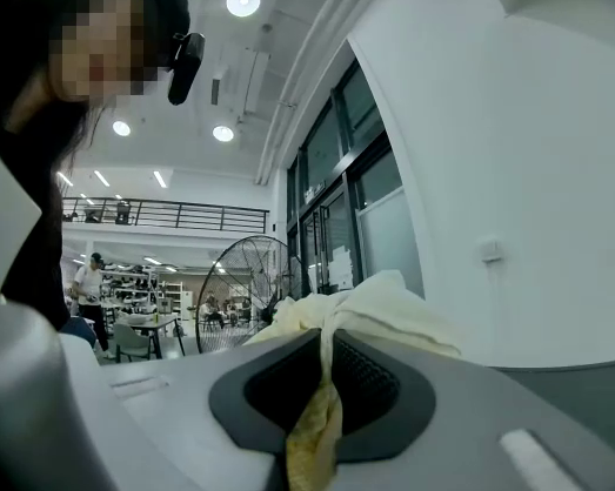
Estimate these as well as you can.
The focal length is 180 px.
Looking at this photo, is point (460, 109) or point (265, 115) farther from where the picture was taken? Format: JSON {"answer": "point (265, 115)"}
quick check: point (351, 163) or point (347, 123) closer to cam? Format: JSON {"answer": "point (351, 163)"}
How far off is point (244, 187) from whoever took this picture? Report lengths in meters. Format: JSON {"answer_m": 5.24}
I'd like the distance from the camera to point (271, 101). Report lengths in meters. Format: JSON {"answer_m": 3.39}
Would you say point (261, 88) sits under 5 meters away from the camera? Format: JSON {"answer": true}
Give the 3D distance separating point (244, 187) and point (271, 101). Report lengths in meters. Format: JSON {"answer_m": 2.58}
